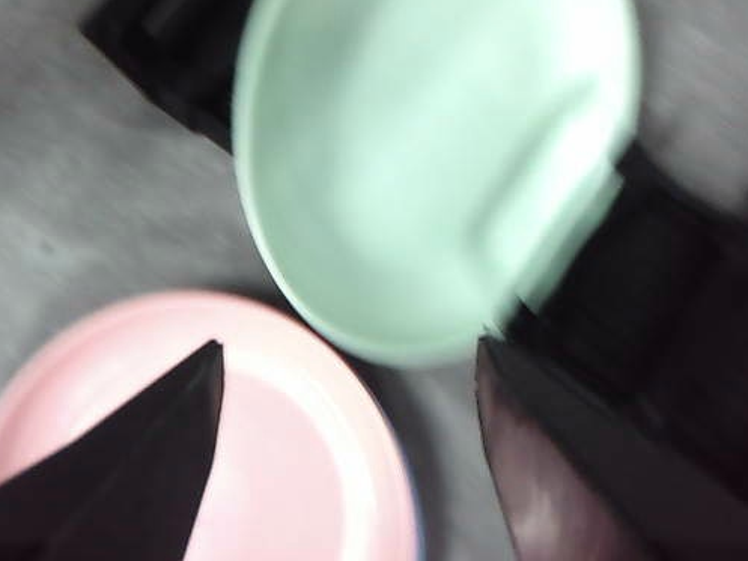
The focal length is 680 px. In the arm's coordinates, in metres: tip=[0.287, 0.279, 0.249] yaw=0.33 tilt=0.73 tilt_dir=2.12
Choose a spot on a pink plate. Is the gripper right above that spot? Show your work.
Pink plate: pixel (309, 482)
Spot straight below the gripper: (426, 409)
Offset right in the picture ≈ -0.056 m
Offset up in the picture ≈ -0.033 m
Picture right, in the arm's axes = (cos(yaw), sin(yaw)) = (cos(0.33), sin(0.33)) = (0.946, 0.324)
Picture up, in the arm's axes = (-sin(yaw), cos(yaw)) = (-0.324, 0.946)
Move = offset right × picture right + offset up × picture up = -0.056 × (0.946, 0.324) + (-0.033) × (-0.324, 0.946) = (-0.042, -0.049) m
New position = tip + move = (0.287, 0.279) + (-0.042, -0.049) = (0.245, 0.230) m
Distance to move = √((-0.042)² + (-0.049)²) = 0.065 m
Lined up (within 0.02 m)? 0.065 ≥ 0.02, so no
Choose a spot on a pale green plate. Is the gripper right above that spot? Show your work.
Pale green plate: pixel (435, 98)
Spot straight below the gripper: (426, 409)
Offset right in the picture ≈ 0.012 m
Offset up in the picture ≈ 0.125 m
Picture right, in the arm's axes = (cos(yaw), sin(yaw)) = (cos(0.33), sin(0.33)) = (0.946, 0.324)
Picture up, in the arm's axes = (-sin(yaw), cos(yaw)) = (-0.324, 0.946)
Move = offset right × picture right + offset up × picture up = 0.012 × (0.946, 0.324) + 0.125 × (-0.324, 0.946) = (-0.029, 0.122) m
New position = tip + move = (0.287, 0.279) + (-0.029, 0.122) = (0.258, 0.401) m
Distance to move = √((-0.029)² + 0.122²) = 0.125 m
Lined up (within 0.02 m)? 0.125 ≥ 0.02, so no
